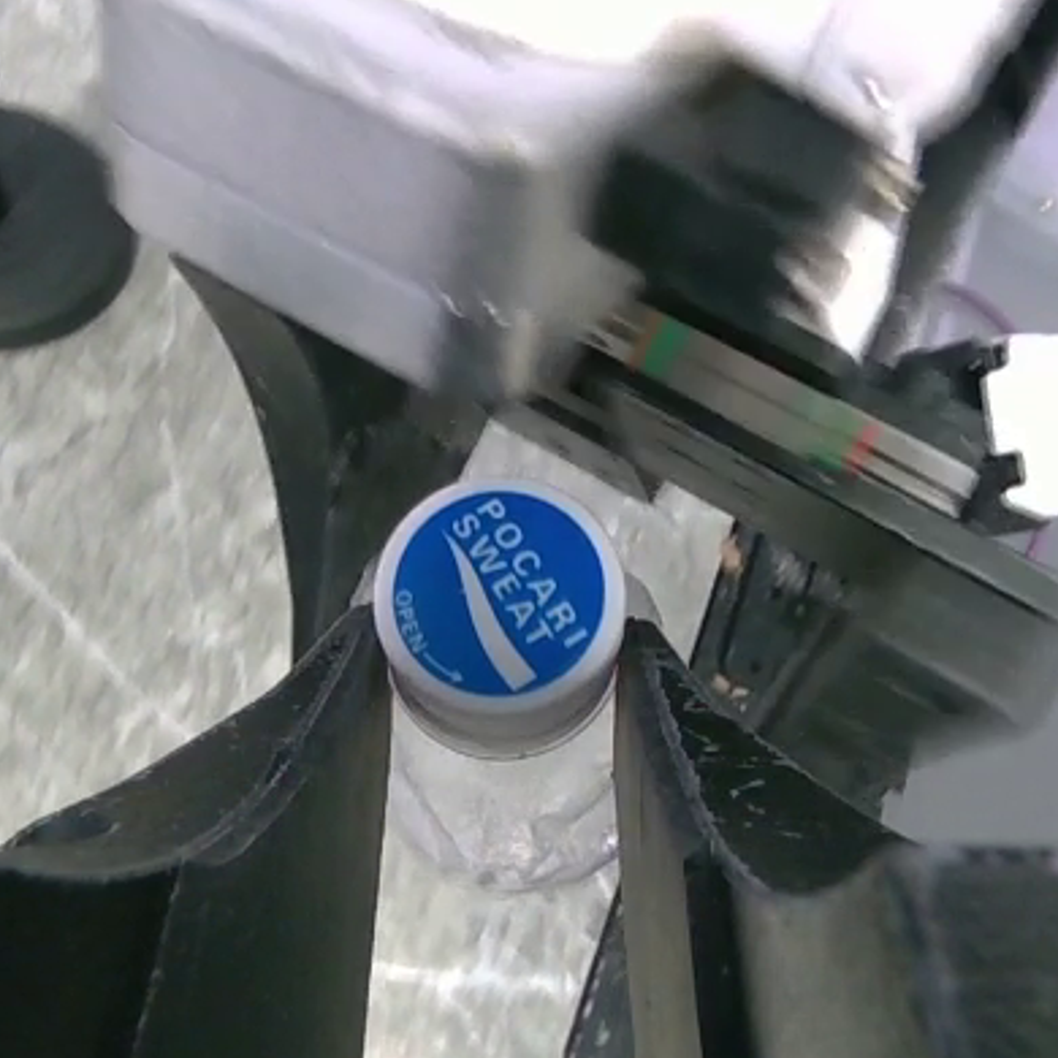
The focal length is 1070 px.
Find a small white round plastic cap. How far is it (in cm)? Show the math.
Pixel: (500, 576)
Endpoints: (500, 481), (500, 758)
Size in the image = 758 - 481 = 277 px
Real size ≈ 3.4 cm
Depth = focal length × real size / size in the image = 1070 × 3.4 / 277 = 13.1 cm
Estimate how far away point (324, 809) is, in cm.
10.0
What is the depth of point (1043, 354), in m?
0.394
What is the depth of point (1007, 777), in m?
0.545
